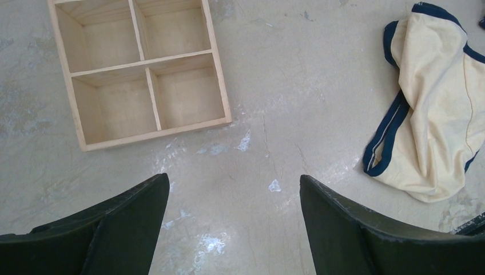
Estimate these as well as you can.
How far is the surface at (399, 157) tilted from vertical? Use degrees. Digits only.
78
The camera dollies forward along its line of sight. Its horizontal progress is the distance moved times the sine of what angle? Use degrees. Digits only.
6
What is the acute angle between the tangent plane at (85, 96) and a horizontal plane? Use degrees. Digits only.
90
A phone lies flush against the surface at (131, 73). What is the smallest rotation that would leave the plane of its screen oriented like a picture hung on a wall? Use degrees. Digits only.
0
